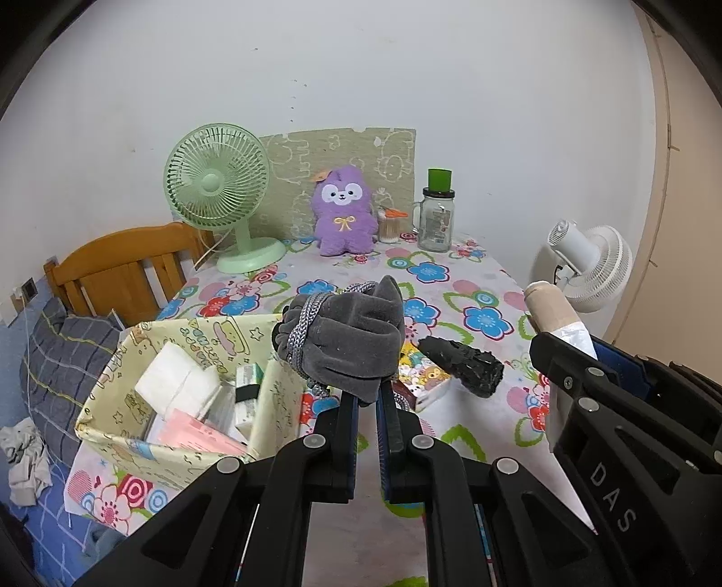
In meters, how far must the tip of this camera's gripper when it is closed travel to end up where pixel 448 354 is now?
0.20

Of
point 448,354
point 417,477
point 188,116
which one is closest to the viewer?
point 417,477

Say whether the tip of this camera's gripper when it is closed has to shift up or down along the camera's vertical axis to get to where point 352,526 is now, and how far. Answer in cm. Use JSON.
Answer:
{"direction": "down", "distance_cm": 13.8}

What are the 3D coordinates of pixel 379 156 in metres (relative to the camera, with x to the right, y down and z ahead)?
(0.040, -0.396, 0.609)

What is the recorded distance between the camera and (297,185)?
25.05 inches

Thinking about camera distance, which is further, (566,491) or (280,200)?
(280,200)

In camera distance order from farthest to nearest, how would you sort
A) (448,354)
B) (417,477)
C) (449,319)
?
(449,319) > (448,354) > (417,477)

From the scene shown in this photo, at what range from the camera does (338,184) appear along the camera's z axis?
0.59 m

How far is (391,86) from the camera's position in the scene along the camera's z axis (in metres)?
0.50

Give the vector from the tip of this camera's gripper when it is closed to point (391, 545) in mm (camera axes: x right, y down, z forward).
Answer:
(23, 148, 34)

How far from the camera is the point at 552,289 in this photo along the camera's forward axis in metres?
0.13

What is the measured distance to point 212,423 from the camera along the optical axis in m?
0.23

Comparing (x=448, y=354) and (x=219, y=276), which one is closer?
(x=448, y=354)

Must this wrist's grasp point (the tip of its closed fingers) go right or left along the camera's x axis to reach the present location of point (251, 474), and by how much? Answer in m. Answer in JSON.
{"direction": "left", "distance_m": 0.033}

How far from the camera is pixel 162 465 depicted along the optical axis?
0.462 feet

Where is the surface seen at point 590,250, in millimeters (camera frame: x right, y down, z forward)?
(640, -185, 576)

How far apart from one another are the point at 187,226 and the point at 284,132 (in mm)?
358

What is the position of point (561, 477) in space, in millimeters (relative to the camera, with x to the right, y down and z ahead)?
(196, 160, 187)

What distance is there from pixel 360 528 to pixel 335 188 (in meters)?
0.61

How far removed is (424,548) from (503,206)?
816mm

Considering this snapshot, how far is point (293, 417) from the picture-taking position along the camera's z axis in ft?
0.77

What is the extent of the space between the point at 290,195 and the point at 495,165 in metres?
0.56

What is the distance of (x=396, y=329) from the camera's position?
0.374ft

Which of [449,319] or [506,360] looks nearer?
[506,360]

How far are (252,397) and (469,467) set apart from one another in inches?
7.81

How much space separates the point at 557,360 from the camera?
0.10 meters

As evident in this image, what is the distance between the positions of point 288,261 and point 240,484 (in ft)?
1.87
